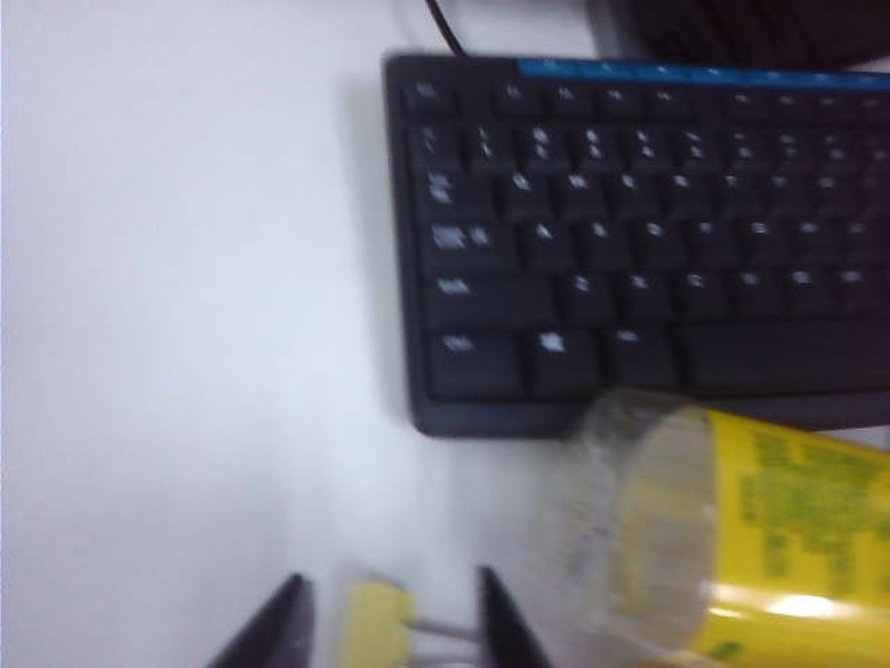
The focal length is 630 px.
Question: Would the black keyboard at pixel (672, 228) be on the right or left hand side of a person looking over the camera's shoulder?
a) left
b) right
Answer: b)

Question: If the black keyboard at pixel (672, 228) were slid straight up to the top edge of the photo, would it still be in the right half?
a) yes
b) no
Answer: a)

